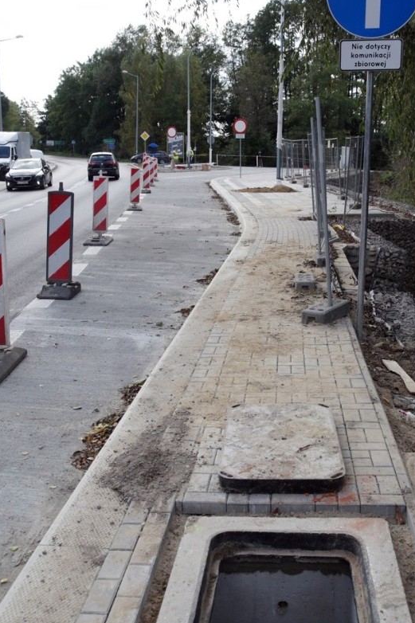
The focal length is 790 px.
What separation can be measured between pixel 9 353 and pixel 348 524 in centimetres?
450

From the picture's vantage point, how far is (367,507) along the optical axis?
4078mm

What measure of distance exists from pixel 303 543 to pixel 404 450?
142 centimetres

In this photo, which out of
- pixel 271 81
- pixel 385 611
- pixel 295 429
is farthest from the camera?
pixel 271 81

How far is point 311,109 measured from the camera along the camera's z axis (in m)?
59.6

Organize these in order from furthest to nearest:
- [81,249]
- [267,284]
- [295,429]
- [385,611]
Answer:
1. [81,249]
2. [267,284]
3. [295,429]
4. [385,611]

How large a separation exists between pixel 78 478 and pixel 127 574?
61.0 inches

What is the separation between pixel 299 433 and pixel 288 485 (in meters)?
0.67

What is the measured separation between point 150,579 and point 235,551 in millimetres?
476

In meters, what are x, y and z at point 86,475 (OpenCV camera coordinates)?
(-0.72, 0.98, 4.71)

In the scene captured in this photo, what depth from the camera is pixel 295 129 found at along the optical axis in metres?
71.6

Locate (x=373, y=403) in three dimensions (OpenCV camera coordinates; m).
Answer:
(1.21, 0.67, 5.69)

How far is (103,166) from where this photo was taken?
40908mm

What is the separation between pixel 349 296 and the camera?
390 inches

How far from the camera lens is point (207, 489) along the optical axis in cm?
435

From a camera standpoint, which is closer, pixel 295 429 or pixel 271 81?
pixel 295 429

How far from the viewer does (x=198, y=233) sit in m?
18.0

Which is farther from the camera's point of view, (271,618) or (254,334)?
(254,334)

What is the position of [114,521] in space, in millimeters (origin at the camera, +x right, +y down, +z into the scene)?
(-491, 1108, 4144)

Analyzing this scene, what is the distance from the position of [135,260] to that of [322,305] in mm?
5554

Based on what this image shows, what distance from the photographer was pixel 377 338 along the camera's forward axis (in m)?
8.69

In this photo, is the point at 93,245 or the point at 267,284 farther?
the point at 93,245

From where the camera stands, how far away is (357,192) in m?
20.3
